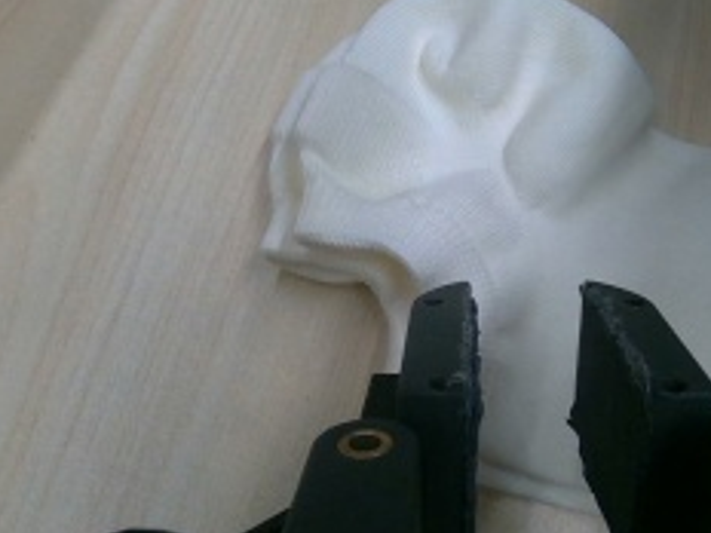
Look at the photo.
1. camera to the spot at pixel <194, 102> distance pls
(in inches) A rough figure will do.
6 in.
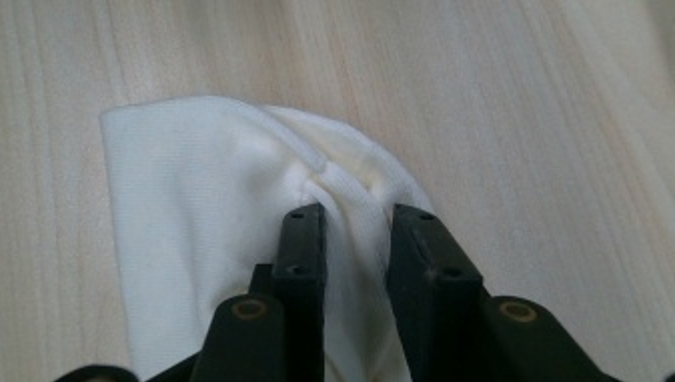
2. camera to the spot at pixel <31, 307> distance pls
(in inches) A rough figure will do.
5 in.
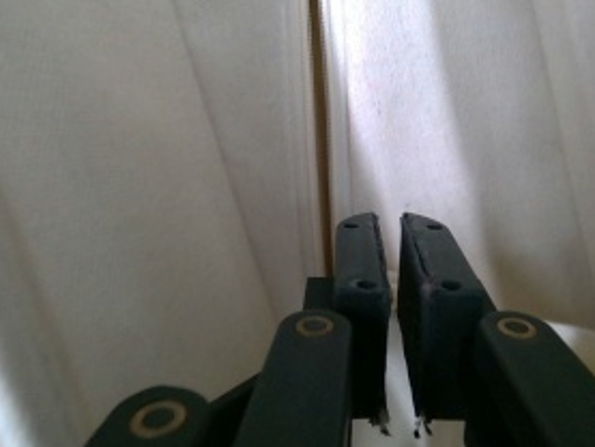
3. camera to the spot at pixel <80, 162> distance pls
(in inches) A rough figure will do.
5 in.
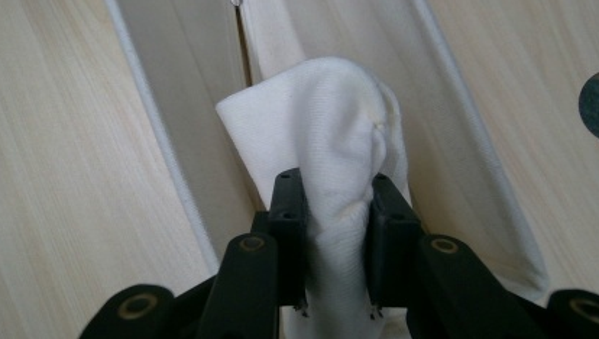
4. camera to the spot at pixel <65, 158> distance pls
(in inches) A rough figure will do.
8 in.
